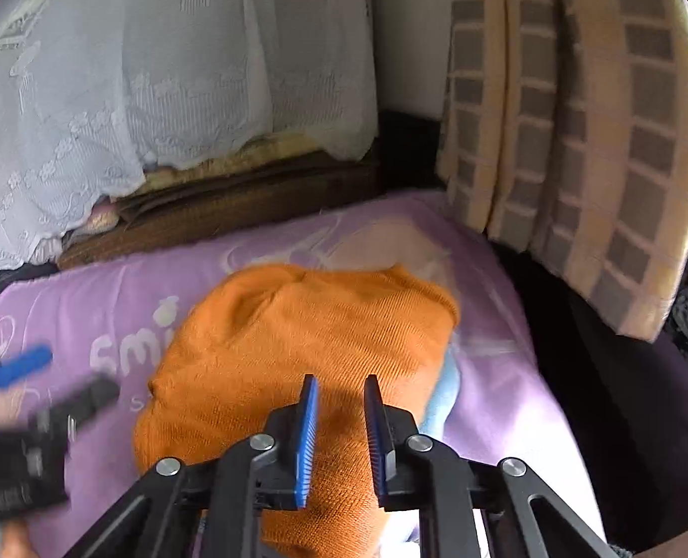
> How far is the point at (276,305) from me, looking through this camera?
Around 0.187 meters.
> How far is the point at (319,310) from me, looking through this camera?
Around 0.183 meters.
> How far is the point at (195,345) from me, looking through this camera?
Around 0.172 meters.
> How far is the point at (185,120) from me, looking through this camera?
Around 0.418 meters.
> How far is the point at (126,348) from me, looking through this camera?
Around 0.279 meters.
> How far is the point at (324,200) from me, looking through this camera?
Around 0.588 meters.
